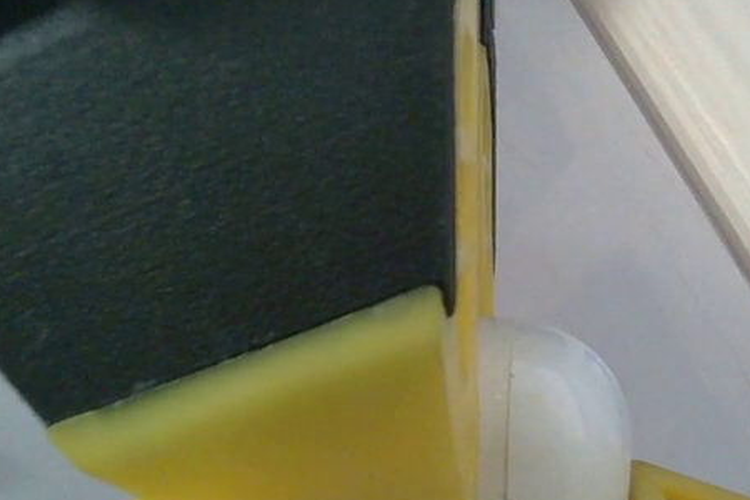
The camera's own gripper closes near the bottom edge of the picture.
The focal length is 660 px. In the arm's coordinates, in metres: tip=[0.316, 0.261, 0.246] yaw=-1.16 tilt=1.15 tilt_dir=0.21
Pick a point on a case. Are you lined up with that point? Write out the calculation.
Case: at (557, 492)
Spot straight below the gripper: (454, 493)
Error right in the picture ≈ 0.001 m
Error up in the picture ≈ -0.007 m
Picture right, in the arm's axes = (cos(yaw), sin(yaw)) = (cos(-1.16), sin(-1.16)) = (0.399, -0.917)
Picture up, in the arm's axes = (-sin(yaw), cos(yaw)) = (0.917, 0.399)
Move = error right * picture right + error up * picture up = 0.001 * (0.399, -0.917) + (-0.007) * (0.917, 0.399) = (-0.006, -0.004) m
Goal = tip + move = (0.316, 0.261) + (-0.006, -0.004) = (0.310, 0.257) m
Distance to move = sqrt((-0.006)^2 + (-0.004)^2) = 0.007 m
Lined up (within 0.02 m)? 0.007 < 0.02, so yes
